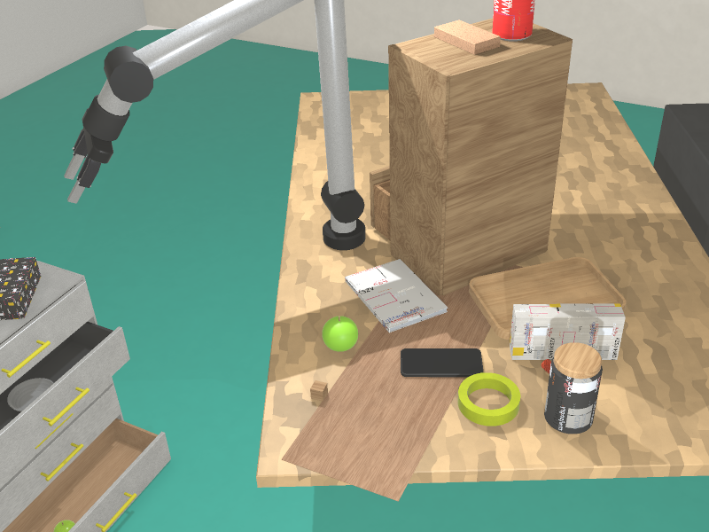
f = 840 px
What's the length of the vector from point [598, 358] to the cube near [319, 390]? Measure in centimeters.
47
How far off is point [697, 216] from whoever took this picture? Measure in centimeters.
222
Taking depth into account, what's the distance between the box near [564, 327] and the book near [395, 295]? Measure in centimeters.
36
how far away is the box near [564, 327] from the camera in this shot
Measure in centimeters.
150
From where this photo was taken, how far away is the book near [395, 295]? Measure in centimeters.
170
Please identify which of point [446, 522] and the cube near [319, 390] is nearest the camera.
cube near [319, 390]
